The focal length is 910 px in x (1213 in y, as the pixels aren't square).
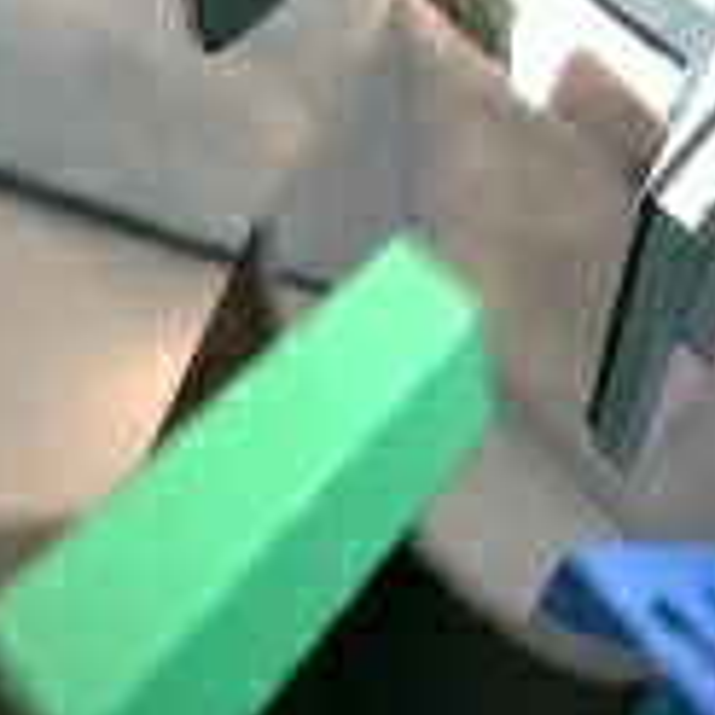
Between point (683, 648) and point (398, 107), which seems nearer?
point (683, 648)

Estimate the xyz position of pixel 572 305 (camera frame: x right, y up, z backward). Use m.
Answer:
(0.151, 0.027, -0.632)

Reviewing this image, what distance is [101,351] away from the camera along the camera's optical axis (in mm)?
309

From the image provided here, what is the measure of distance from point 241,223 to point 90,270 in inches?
5.44

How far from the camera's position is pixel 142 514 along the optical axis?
0.470ft

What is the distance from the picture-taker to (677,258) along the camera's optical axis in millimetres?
106

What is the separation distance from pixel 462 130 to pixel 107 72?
0.336 meters

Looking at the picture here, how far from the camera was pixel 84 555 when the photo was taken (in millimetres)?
137

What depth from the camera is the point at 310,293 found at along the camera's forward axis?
0.538 meters

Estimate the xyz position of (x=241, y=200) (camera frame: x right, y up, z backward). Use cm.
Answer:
(-6.2, 6.3, -48.4)

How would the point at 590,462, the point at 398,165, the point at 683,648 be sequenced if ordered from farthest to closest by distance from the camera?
1. the point at 398,165
2. the point at 590,462
3. the point at 683,648

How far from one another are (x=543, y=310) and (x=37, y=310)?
413 mm

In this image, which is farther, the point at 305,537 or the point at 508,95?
the point at 508,95

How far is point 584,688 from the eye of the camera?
17.6 centimetres

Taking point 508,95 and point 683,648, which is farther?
point 508,95

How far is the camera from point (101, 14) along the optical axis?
0.406 m

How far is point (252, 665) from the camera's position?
0.147 meters

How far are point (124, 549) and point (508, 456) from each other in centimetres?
43.8

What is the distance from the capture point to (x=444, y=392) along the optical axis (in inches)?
6.99

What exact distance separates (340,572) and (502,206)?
1.715 feet

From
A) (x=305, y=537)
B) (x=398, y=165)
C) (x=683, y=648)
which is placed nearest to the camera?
(x=305, y=537)

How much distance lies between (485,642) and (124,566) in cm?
8.1

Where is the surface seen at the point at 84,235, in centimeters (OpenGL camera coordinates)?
(-11.2, 3.8, -37.4)
